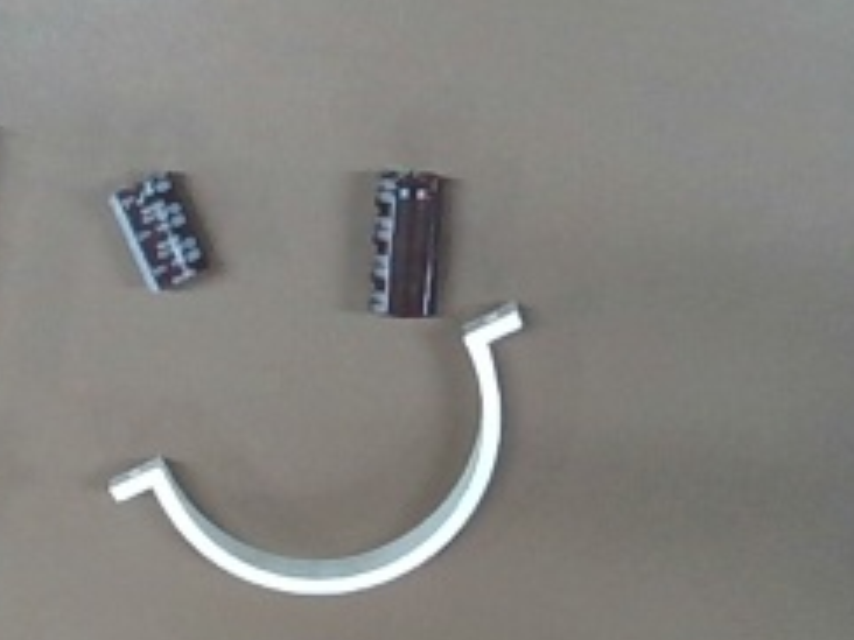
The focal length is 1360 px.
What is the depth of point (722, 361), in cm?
61.4
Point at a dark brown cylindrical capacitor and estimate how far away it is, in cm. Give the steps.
Pixel: (411, 197)
Edges: (404, 317), (409, 173)
Size in the image = √((409 − 404)² + (317 − 173)²) = 144 px
Physical size ≈ 6.2 cm
Distance = focal length × physical size ÷ size in the image = 1360 × 6.2 ÷ 144 = 58.6 cm
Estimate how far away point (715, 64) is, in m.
0.590
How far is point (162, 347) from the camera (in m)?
0.623
